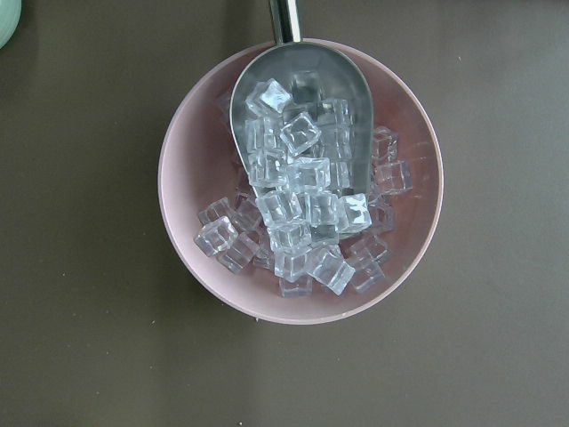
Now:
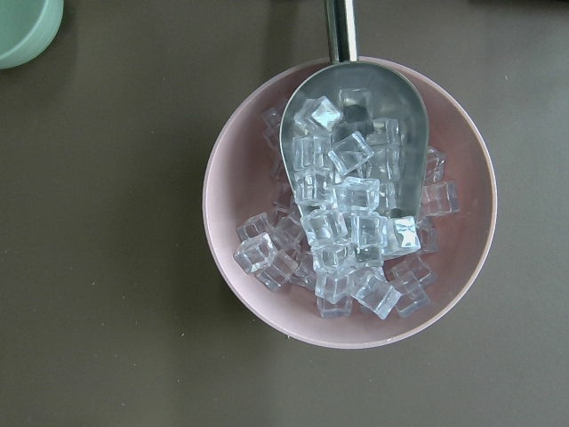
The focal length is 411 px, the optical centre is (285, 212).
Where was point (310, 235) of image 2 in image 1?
[266, 216]
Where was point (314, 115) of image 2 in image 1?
[263, 97]
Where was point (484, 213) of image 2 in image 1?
[432, 188]
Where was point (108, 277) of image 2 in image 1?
[76, 269]
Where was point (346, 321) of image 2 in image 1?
[307, 300]
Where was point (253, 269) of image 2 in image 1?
[215, 252]
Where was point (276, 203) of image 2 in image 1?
[238, 188]
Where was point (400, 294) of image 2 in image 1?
[354, 270]
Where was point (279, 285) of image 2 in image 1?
[242, 267]
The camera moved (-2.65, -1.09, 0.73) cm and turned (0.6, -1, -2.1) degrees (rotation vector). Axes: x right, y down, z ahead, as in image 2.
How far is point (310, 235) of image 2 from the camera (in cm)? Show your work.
Same point in image 1: (266, 216)
Lens distortion: small
Without the rotation = (266, 216) rotated by (-0.6, 1, 2.1) degrees = (273, 220)
Parallax in x = 273 − 310 = -37 px
Pixels from centre = 273 − 285 = -12 px
Depth = (focal length × move right − pixels from centre × move ahead) / parallax = (411 × (-2.65) − (-12) × 0.73) / (-37) = (-1089.15 − (-8.76)) / (-37) = -1080.39 / (-37) = 29.2 cm
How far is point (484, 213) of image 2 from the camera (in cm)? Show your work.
Same point in image 1: (432, 188)
Lens distortion: small
Without the rotation = (432, 188) rotated by (-0.6, 1, 2.1) degrees = (441, 198)
Parallax in x = 441 − 484 = -43 px
Pixels from centre = 441 − 285 = 156 px
Depth = (focal length × move right − pixels from centre × move ahead) / parallax = (411 × (-2.65) − 156 × 0.73) / (-43) = (-1089.15 − 113.88) / (-43) = -1203.03 / (-43) = 28.0 cm
